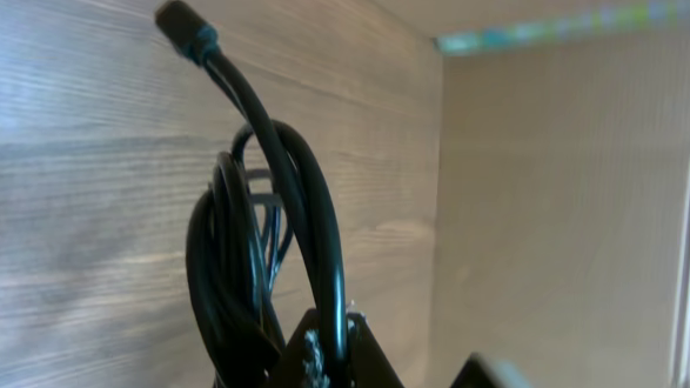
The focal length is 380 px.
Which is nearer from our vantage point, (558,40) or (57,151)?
(57,151)

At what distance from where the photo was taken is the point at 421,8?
2.173 ft

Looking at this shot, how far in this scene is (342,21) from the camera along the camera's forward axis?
0.575 m

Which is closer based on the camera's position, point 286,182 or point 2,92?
point 286,182

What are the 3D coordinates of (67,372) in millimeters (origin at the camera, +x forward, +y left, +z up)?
(316, 234, -150)

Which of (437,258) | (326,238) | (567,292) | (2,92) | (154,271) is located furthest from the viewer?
(437,258)

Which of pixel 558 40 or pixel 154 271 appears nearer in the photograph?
pixel 154 271

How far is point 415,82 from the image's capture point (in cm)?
76.4

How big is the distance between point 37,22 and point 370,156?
0.466m

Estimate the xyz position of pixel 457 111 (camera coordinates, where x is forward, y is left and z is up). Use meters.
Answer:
(0.852, -0.250, 0.184)

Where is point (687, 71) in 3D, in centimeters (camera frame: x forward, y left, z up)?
(63.3, -56.5, 20.3)

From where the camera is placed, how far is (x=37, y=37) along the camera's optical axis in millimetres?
286

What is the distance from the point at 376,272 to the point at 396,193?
0.502ft

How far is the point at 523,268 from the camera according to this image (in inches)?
30.43

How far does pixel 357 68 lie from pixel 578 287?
0.573 meters

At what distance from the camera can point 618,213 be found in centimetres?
68.4

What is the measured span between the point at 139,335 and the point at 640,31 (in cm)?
88.6

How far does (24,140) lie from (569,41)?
2.776 ft

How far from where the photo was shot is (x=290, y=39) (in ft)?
1.621

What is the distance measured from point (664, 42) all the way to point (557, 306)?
1.640 ft

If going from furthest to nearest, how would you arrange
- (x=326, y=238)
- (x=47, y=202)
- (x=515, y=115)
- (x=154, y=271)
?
(x=515, y=115), (x=154, y=271), (x=47, y=202), (x=326, y=238)

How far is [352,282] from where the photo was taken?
0.630 meters

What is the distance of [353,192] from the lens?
0.619 meters
